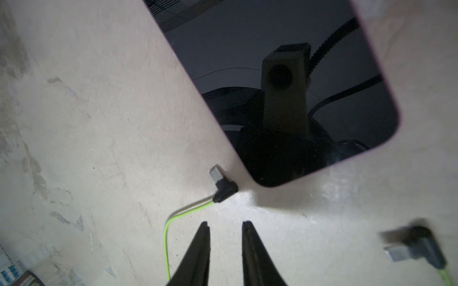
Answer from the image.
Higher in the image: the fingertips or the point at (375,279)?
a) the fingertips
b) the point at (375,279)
a) the fingertips
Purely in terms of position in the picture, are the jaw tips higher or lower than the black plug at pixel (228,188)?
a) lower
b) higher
a) lower
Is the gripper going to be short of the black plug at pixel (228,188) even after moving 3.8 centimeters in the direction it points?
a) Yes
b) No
b) No
